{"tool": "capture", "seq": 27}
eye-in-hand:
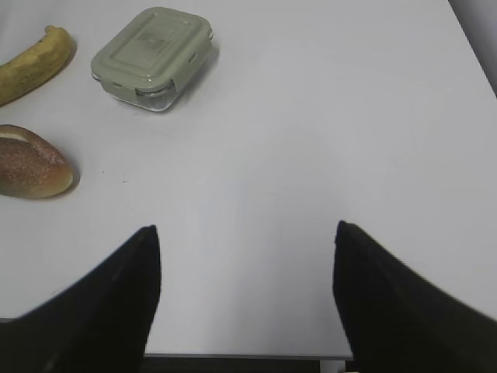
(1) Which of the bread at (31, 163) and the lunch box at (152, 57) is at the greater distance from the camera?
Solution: lunch box
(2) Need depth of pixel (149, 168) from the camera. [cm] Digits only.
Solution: 41.7
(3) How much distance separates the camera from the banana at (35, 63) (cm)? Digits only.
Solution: 47.5
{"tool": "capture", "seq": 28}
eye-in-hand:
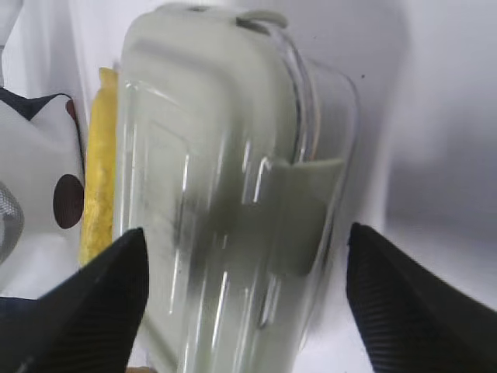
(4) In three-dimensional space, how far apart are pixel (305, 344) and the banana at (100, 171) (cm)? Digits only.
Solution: 17.9
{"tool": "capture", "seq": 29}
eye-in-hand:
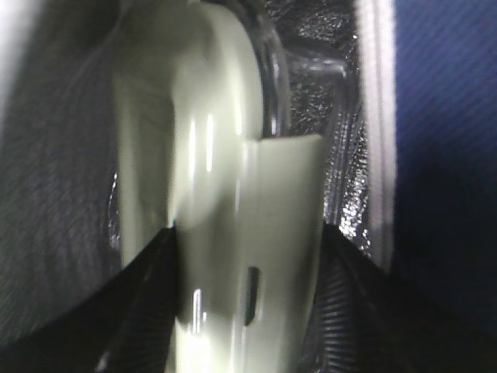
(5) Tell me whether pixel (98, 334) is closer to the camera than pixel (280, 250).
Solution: yes
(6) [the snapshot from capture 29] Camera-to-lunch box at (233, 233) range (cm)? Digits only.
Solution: 9.2
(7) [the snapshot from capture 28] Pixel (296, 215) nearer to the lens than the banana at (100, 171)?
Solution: yes
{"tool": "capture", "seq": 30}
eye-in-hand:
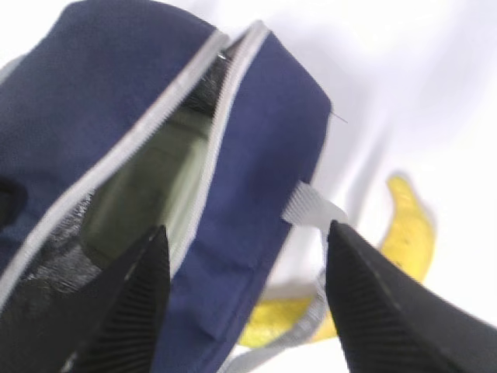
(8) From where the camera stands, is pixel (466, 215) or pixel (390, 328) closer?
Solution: pixel (390, 328)
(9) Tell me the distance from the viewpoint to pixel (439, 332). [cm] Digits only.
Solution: 6.6
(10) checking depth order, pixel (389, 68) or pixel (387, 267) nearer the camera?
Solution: pixel (387, 267)
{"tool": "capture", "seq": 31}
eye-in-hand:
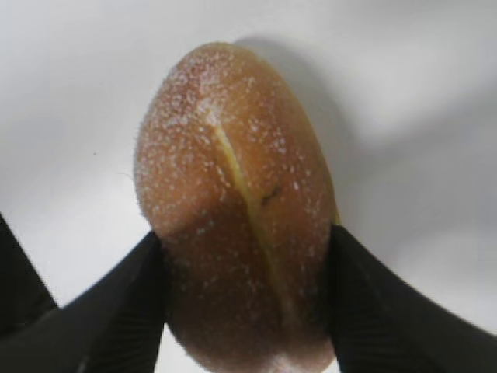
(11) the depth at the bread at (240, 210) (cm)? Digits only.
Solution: 9.4
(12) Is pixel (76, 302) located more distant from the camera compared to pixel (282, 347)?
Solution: no
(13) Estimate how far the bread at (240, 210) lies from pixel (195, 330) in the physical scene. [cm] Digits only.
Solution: 3.6
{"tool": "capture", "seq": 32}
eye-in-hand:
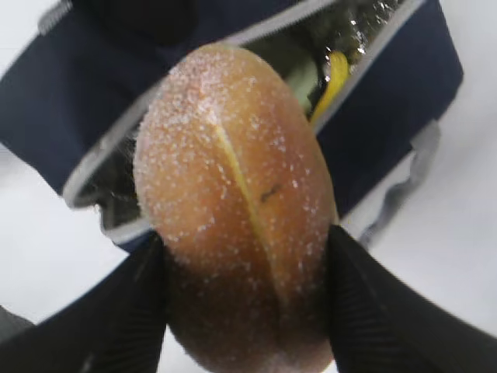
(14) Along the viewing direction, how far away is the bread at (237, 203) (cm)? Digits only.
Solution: 9.4
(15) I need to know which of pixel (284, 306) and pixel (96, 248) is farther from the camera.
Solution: pixel (96, 248)
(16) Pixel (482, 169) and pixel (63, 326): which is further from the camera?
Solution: pixel (482, 169)
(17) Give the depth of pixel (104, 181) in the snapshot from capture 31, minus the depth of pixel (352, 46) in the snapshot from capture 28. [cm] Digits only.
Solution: 3.7
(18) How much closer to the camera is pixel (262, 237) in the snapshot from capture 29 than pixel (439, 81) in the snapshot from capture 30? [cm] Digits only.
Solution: 17.9
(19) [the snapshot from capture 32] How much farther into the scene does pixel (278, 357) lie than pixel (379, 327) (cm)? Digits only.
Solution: 3.3
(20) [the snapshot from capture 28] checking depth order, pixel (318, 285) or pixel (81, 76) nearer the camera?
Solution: pixel (318, 285)
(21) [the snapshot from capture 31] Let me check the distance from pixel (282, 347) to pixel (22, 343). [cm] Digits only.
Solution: 6.1
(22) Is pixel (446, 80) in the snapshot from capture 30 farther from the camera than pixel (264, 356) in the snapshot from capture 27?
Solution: no
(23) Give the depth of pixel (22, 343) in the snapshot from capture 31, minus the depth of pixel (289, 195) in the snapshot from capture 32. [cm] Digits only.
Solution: -3.4
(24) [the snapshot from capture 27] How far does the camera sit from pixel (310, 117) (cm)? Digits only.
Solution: 45.0
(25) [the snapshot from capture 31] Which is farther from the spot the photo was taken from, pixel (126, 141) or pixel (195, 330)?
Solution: pixel (126, 141)
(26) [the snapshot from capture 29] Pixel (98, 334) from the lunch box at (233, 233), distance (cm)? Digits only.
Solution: 3.6
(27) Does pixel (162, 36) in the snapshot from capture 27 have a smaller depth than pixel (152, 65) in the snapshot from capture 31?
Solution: no
